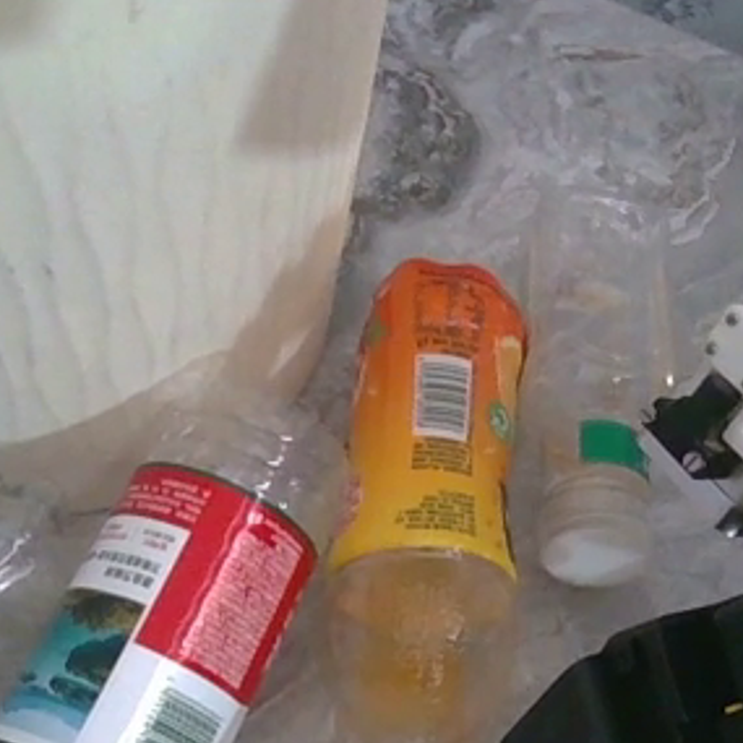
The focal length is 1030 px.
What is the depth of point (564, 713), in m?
0.235
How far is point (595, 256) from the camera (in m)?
0.478
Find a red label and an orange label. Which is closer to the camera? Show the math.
Red label: at (220, 613), depth ≈ 28.5 cm
Orange label: at (434, 413), depth ≈ 34.0 cm
Compare the depths: 28.5 < 34.0
Closer to the camera: red label
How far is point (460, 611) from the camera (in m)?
0.318
